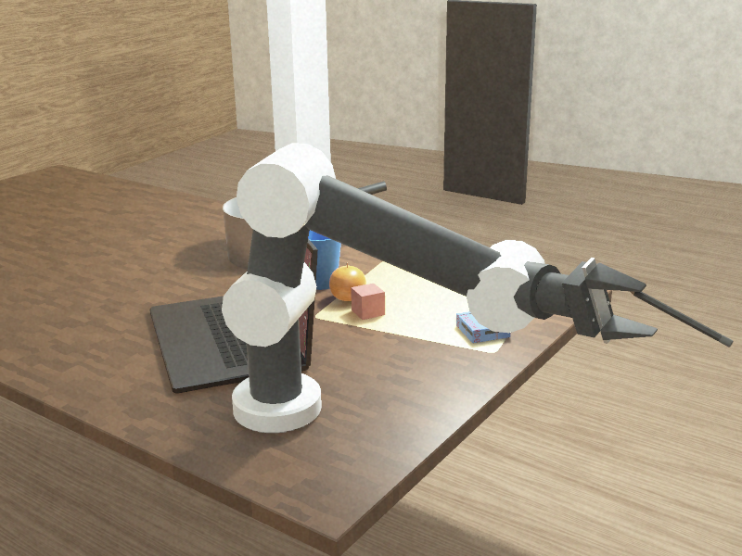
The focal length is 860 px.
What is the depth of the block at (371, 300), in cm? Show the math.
Physical size ≈ 6.1 cm
Endpoints: (351, 301), (384, 300)
Size in pixels = √((384 − 351)² + (301 − 300)²) = 33 px
Depth = focal length × physical size / size in pixels = 860 × 6.1 / 33 = 159.0 cm
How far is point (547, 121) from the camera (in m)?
4.906
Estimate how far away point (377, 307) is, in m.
1.615
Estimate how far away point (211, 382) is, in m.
1.384
